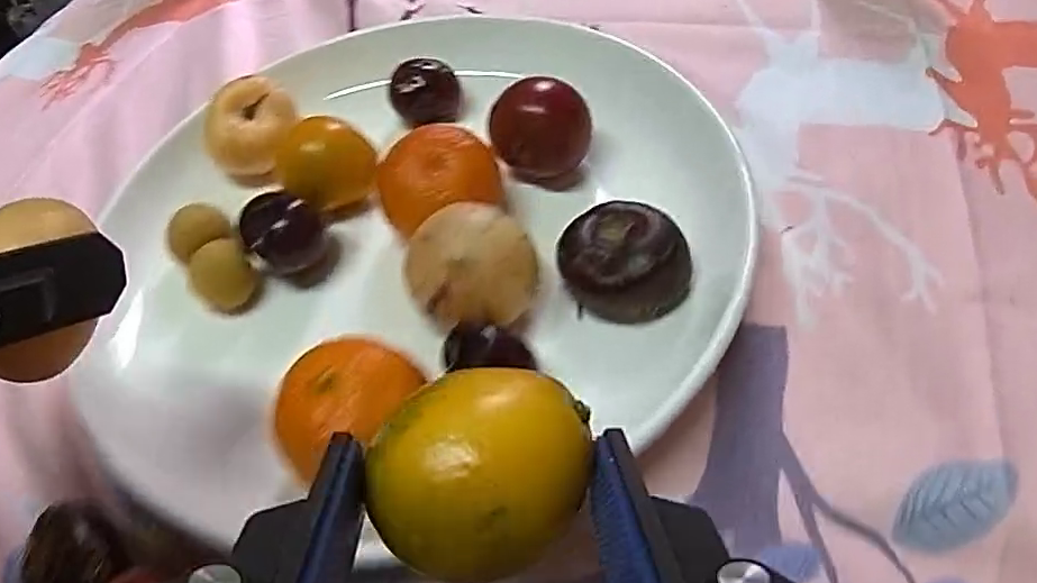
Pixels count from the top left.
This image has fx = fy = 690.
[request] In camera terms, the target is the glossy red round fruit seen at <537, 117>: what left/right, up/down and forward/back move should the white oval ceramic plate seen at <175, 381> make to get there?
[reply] Right: 5.2 inches / up: 3.8 inches / forward: 0.6 inches
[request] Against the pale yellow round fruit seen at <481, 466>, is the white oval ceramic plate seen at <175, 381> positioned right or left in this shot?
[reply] Left
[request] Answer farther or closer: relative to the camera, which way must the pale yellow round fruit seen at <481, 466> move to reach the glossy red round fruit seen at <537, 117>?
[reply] Farther
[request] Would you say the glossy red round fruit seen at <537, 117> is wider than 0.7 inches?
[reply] Yes
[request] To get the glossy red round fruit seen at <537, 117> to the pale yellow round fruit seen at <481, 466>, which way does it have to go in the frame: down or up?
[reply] Down
